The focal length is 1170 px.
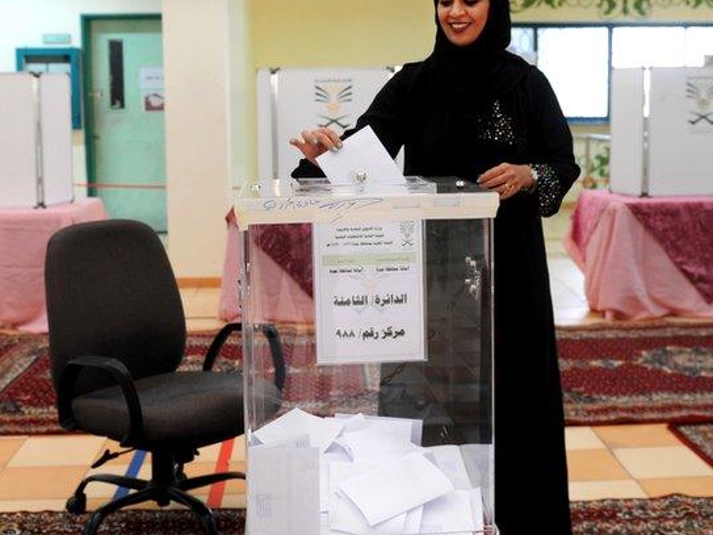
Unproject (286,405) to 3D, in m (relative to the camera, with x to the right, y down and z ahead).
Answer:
(-0.10, 0.20, 1.72)

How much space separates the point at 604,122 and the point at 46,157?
27.1 ft

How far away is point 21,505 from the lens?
3.47m

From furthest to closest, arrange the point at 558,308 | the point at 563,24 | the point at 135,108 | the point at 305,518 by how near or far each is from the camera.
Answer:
the point at 563,24 > the point at 135,108 > the point at 558,308 > the point at 305,518

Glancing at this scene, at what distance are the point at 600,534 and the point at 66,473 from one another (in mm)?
1700

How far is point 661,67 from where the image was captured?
639 cm

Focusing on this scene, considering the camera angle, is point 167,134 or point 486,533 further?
point 167,134

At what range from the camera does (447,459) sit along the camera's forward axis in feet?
5.77

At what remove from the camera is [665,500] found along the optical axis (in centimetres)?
343

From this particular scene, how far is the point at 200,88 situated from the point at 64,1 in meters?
3.26

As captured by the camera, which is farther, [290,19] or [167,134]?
[290,19]

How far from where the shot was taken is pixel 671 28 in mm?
12576

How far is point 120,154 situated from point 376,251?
9.19 metres

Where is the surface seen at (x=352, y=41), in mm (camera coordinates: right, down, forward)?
(-42, -2344, 12182)

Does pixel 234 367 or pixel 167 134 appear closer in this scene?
pixel 234 367

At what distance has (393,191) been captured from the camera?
1.72 meters

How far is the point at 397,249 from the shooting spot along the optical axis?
66.0 inches

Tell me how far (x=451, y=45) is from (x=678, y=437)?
228 centimetres

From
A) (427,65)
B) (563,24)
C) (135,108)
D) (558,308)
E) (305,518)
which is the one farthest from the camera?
(563,24)

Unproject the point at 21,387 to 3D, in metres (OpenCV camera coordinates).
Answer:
(-1.39, 0.50, 4.85)

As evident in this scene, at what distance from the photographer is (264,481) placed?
1.65 metres

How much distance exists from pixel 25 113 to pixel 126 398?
3.44m

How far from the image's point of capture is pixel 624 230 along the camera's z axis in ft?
20.2
